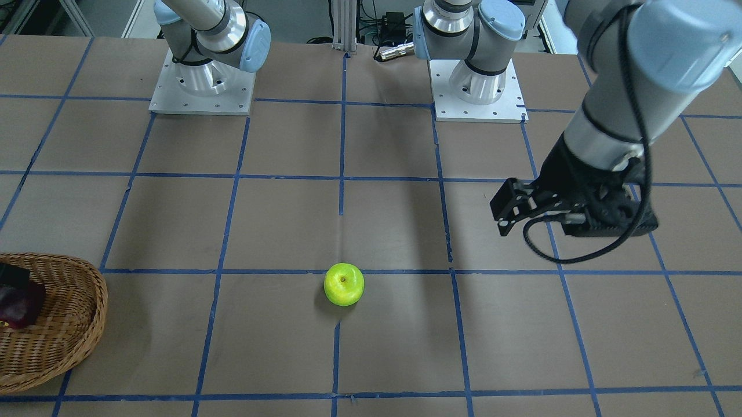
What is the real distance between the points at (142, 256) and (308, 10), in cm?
194.7
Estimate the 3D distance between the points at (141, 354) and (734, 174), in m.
1.44
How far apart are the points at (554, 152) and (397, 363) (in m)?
0.51
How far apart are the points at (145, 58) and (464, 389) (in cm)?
118.7
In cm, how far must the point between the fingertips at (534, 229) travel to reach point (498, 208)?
8.8
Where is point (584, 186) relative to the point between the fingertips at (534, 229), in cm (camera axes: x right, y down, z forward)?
-0.5, -5.1, -14.1
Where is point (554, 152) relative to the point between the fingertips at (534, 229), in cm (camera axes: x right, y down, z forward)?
-2.9, -8.9, -12.6
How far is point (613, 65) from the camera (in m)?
0.34
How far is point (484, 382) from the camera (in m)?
0.76
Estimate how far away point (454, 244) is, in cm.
89.8
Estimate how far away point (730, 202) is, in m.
0.99
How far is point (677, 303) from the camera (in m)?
0.86
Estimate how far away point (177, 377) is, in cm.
73.7
